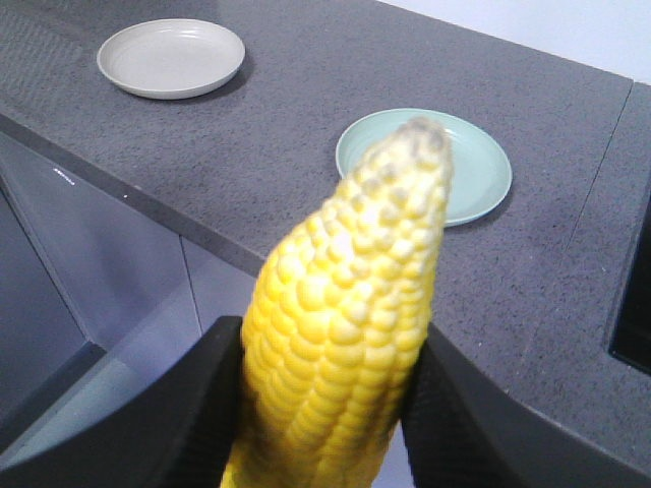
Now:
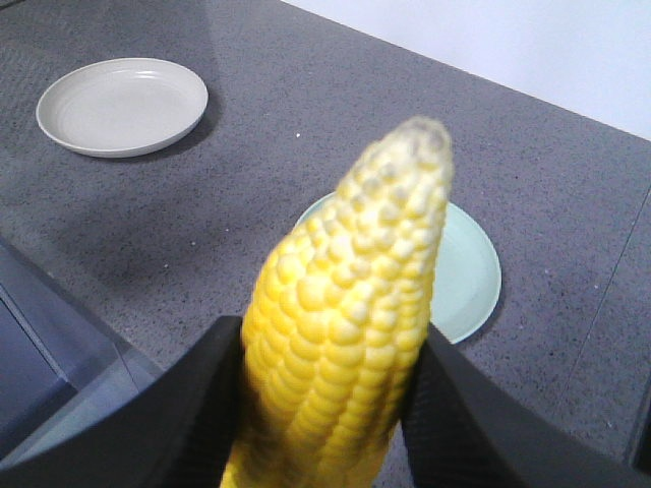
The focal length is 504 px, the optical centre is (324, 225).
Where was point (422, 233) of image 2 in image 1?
moved
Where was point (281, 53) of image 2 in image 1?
[297, 15]
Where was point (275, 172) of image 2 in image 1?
[309, 107]
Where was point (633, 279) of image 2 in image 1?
[613, 174]
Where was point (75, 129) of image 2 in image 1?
[131, 78]
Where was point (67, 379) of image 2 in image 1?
[96, 340]
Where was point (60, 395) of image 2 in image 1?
[87, 358]
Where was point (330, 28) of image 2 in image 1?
out of view
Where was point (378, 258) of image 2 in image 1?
moved
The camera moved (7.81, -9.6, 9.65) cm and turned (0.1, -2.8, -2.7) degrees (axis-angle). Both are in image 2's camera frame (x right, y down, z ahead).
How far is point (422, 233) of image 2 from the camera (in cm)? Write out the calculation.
Match in image 1: it moved, so can't triangulate
Estimated depth: about 9.0 cm
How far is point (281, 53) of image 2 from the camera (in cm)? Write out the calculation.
Match in image 1: (297, 15)
Lens distortion: small
With the camera's turn undone = (297, 15) rotated by (-0.1, 2.8, 2.7) degrees = (332, 16)
Disparity in x = 332 - 281 = 51 px
Pixels from centre = 332 - 324 = 8 px
Depth = (focal length * move right - pixels from centre * move ahead) / disparity = (504 * 7.81 - 8 * 9.65) / 51 = (3936.24 - 77.2) / 51 = 3859.04 / 51 = 75.7 cm
